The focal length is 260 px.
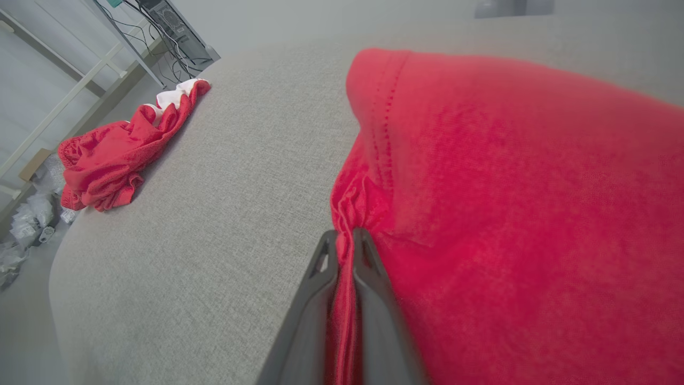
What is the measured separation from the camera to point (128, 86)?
167.5cm

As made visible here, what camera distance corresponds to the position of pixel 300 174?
18.1cm

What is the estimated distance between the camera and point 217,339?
15.1 centimetres

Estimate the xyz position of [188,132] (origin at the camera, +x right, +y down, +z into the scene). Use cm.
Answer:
(-18.5, -9.7, 31.5)

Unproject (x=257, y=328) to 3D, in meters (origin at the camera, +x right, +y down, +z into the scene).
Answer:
(-0.045, 0.061, 0.141)

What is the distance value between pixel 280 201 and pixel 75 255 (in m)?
0.33

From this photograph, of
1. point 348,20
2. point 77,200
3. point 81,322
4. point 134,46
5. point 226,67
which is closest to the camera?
point 81,322

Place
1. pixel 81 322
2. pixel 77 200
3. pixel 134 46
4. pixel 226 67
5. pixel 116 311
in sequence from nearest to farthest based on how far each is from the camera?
pixel 116 311 < pixel 81 322 < pixel 77 200 < pixel 226 67 < pixel 134 46

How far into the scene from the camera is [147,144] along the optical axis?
0.29 meters

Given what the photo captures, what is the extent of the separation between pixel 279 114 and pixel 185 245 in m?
0.14

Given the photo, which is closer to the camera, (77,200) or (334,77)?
(334,77)

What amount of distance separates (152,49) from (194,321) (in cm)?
170.2

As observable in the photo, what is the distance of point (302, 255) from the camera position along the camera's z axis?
0.486 feet

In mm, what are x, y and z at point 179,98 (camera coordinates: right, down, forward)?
(-208, -148, 335)

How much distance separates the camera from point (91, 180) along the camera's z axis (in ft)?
0.91

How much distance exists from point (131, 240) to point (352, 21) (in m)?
0.60

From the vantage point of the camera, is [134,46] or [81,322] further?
[134,46]

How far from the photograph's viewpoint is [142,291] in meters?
0.21

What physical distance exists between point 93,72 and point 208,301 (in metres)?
2.17

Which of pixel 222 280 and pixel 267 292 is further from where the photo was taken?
pixel 222 280

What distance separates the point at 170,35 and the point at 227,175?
4.634 feet

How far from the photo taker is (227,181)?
22.0cm

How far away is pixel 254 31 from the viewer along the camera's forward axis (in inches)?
29.99
